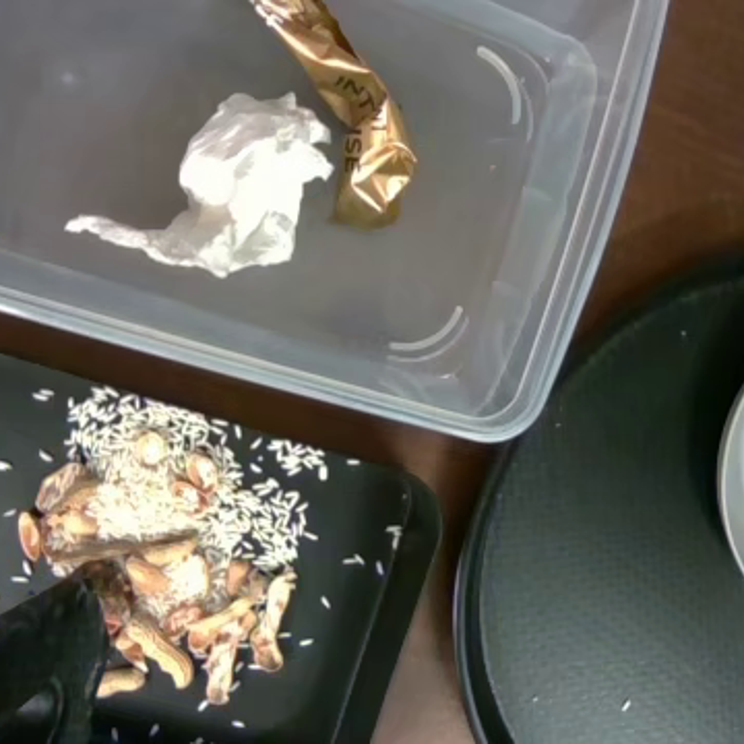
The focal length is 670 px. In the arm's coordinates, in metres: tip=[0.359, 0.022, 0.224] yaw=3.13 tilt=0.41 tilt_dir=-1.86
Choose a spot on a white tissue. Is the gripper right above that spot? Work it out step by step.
White tissue: pixel (251, 164)
Where the gripper would land: (379, 413)
Gap right in the image ~ -0.052 m
Gap up in the image ~ 0.104 m
Image right, in the arm's axes = (cos(yaw), sin(yaw)) = (cos(3.13), sin(3.13)) = (-1.000, 0.012)
Image up, in the arm's axes = (-sin(yaw), cos(yaw)) = (-0.012, -1.000)
Move = gap right * image right + gap up * image up = -0.052 * (-1.000, 0.012) + 0.104 * (-0.012, -1.000) = (0.051, -0.105) m
Target = tip + move = (0.359, 0.022) + (0.051, -0.105) = (0.410, -0.083) m
Length of the move = sqrt(0.051**2 + (-0.105)**2) = 0.117 m
Lined up (within 0.02 m)? 0.117 >= 0.02, so no
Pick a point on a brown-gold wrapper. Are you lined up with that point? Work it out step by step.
Brown-gold wrapper: pixel (379, 151)
Where the gripper would land: (379, 413)
Gap right in the image ~ -0.002 m
Gap up in the image ~ 0.116 m
Image right, in the arm's axes = (cos(yaw), sin(yaw)) = (cos(3.13), sin(3.13)) = (-1.000, 0.012)
Image up, in the arm's axes = (-sin(yaw), cos(yaw)) = (-0.012, -1.000)
Move = gap right * image right + gap up * image up = -0.002 * (-1.000, 0.012) + 0.116 * (-0.012, -1.000) = (0.001, -0.116) m
Target = tip + move = (0.359, 0.022) + (0.001, -0.116) = (0.360, -0.094) m
Length of the move = sqrt(0.001**2 + (-0.116)**2) = 0.116 m
Lined up (within 0.02 m)? 0.116 >= 0.02, so no
